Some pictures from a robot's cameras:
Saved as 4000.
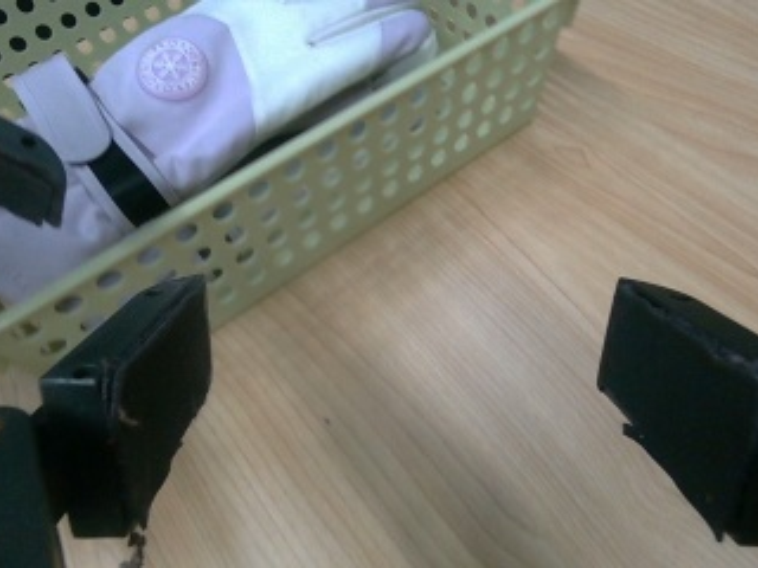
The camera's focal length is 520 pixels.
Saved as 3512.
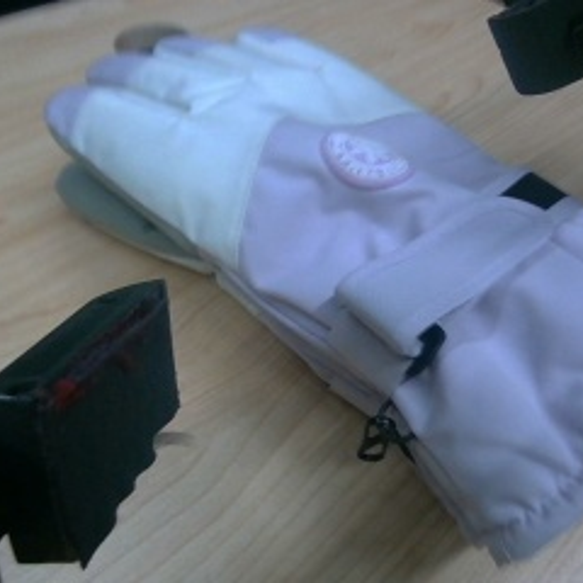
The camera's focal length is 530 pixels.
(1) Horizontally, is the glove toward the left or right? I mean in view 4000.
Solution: left
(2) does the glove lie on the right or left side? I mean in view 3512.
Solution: right
